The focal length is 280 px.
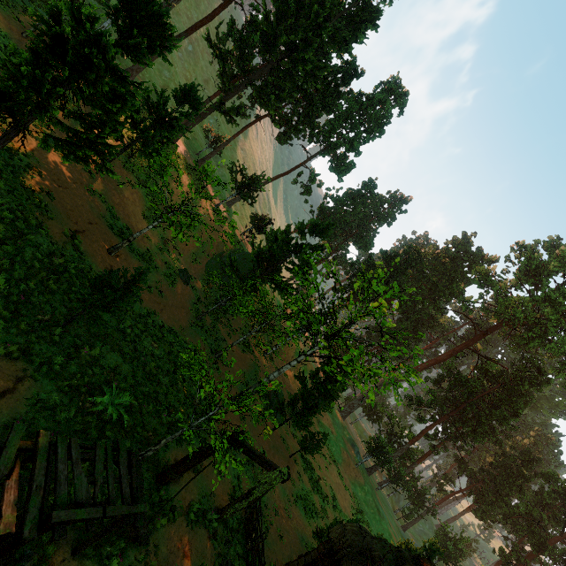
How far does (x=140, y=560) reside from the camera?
829cm

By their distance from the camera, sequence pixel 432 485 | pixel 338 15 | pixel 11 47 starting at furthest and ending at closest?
pixel 432 485, pixel 338 15, pixel 11 47

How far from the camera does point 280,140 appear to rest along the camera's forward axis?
3709cm

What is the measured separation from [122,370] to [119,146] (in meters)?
8.80

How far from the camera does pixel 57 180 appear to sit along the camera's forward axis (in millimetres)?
14609

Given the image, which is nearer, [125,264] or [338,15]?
[125,264]

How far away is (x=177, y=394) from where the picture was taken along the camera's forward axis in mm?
14250

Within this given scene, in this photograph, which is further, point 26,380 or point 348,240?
point 348,240

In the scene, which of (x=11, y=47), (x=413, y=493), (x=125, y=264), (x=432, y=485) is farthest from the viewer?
(x=432, y=485)

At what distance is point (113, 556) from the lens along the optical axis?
768 centimetres

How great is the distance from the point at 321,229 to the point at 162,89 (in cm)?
1615

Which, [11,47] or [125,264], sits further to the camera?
[125,264]

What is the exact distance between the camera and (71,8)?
8.18 m

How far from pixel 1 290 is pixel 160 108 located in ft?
50.1

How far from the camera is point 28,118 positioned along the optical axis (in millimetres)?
9070

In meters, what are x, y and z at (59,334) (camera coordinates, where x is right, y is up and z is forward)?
(-7.66, -1.78, 9.71)

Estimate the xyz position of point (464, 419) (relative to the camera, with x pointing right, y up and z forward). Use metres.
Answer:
(26.49, -19.92, 41.25)

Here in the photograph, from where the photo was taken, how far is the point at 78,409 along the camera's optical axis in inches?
346

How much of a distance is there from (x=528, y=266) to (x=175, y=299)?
47.8m

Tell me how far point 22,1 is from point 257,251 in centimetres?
2396

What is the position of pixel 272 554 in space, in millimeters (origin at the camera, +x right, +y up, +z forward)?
(-505, -13506, 14055)

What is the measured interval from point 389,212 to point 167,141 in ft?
145

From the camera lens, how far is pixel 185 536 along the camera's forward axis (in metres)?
10.2
